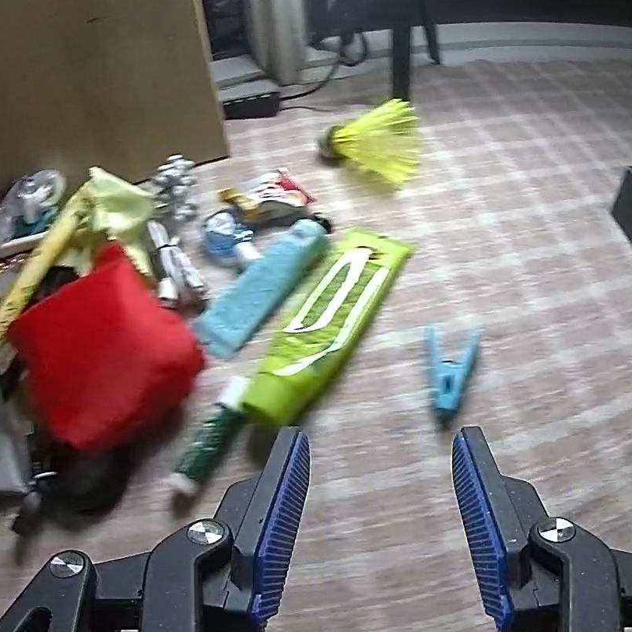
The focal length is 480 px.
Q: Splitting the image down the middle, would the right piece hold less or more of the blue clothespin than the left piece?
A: More
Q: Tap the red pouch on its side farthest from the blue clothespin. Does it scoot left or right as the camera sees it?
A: Right
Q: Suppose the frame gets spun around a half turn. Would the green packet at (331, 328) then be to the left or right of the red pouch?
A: Left
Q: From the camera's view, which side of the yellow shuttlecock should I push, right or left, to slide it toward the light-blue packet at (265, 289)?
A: Right
